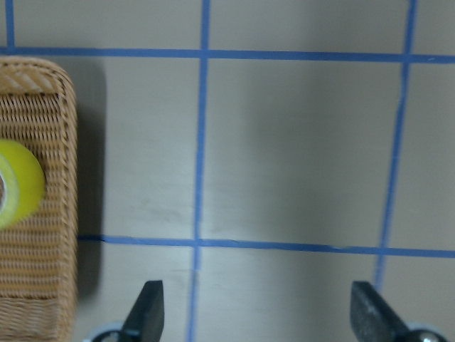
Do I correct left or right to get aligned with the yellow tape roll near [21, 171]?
The answer is left.

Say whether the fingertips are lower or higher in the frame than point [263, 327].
In the frame, the fingertips appear higher than point [263, 327].

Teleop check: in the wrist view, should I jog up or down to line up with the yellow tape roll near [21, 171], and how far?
I'd say 1.3 in up.

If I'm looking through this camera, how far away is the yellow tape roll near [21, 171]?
About 15.3 in from the camera.

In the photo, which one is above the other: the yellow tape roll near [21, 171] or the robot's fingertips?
The yellow tape roll near [21, 171] appears above the robot's fingertips in the photo.

